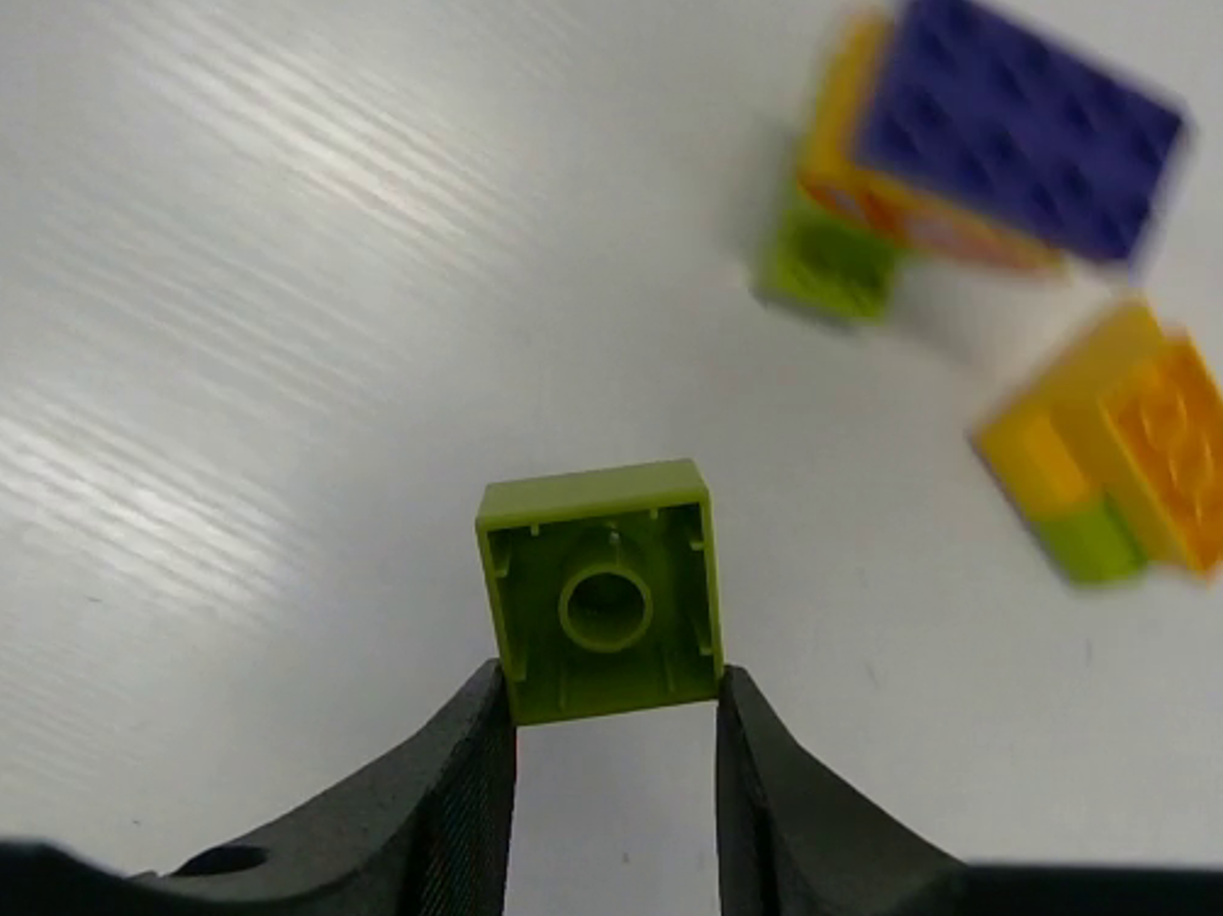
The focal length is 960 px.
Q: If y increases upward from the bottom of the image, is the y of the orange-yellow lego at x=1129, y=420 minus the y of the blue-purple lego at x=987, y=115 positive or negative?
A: negative
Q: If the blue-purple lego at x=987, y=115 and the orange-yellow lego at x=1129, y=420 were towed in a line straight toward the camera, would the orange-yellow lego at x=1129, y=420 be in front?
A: no
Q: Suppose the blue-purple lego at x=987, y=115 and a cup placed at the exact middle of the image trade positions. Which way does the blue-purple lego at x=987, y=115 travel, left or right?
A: left
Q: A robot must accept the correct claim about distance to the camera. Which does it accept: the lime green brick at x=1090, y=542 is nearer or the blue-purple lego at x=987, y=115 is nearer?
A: the blue-purple lego is nearer
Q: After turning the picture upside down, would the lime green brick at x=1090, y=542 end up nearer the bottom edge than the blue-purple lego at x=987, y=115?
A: no
